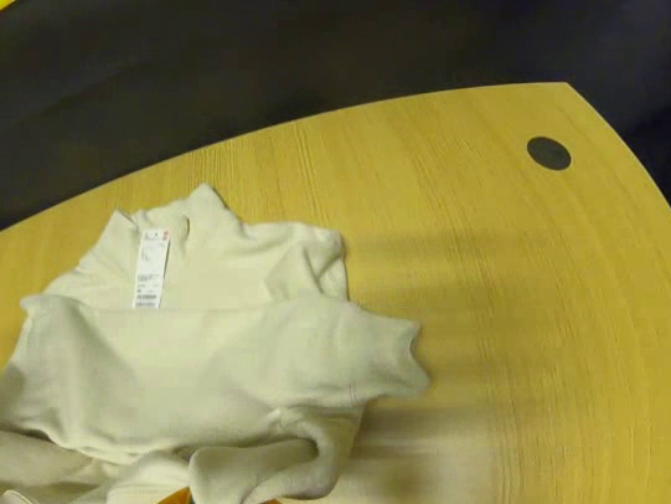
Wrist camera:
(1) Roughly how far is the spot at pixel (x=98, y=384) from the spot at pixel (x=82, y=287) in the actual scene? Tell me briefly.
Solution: About 0.167 metres apart.
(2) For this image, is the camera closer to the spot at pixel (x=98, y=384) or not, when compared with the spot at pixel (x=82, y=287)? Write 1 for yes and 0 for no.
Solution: 1
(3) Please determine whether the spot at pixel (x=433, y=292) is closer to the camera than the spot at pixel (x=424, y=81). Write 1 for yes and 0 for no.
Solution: 1
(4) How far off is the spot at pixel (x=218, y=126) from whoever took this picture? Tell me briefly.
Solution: 0.522 metres, roughly.
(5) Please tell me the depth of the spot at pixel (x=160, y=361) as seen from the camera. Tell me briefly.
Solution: Estimated at 0.365 metres.
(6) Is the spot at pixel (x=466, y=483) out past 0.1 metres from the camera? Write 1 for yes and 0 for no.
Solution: 1
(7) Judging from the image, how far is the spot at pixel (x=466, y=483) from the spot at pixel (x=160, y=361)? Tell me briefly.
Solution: Close to 0.333 metres.
